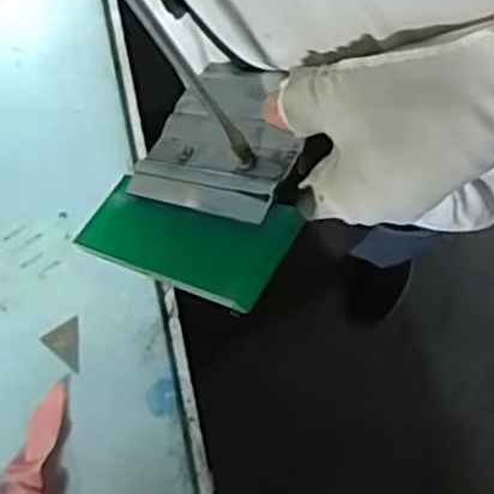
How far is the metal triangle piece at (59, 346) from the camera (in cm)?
67.9
